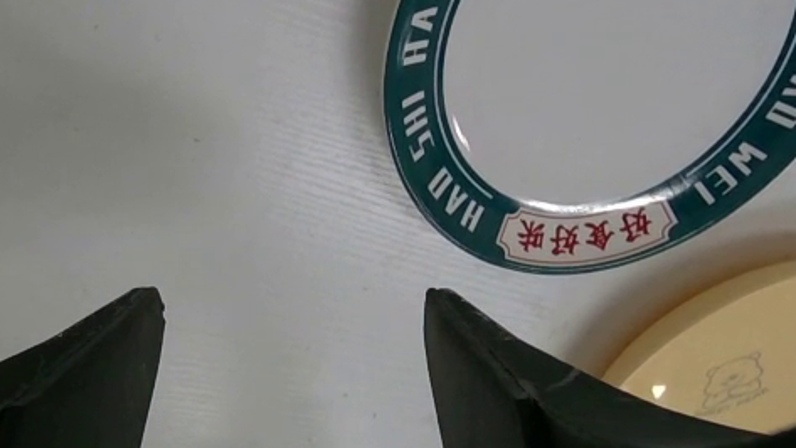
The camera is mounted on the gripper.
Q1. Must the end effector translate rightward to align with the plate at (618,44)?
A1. yep

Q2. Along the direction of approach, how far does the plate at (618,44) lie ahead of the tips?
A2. 12 centimetres

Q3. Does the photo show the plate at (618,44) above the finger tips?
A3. yep

